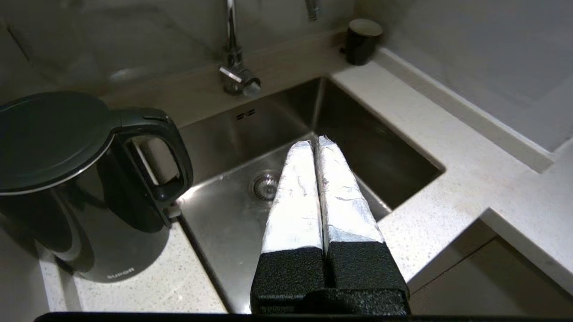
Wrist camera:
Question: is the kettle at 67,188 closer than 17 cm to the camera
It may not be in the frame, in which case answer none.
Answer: nope

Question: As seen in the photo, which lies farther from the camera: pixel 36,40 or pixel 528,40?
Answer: pixel 528,40

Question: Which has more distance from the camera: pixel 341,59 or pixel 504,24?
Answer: pixel 341,59

